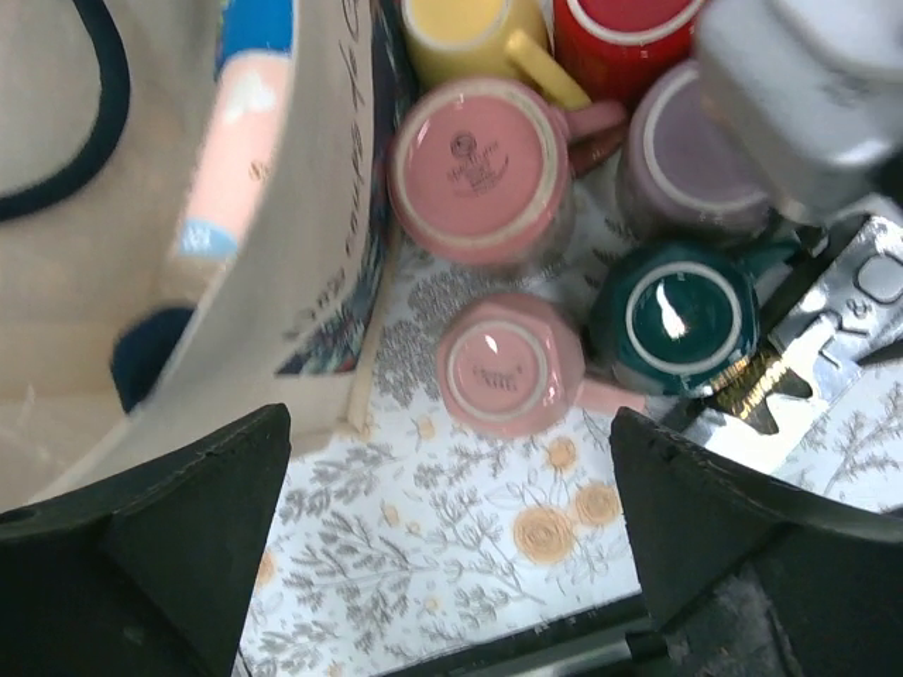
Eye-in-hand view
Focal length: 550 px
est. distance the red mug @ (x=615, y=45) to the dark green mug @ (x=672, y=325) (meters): 0.140
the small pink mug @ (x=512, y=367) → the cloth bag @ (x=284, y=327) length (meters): 0.107
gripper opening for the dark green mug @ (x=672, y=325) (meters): 0.074
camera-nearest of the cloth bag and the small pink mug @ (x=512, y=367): cloth bag
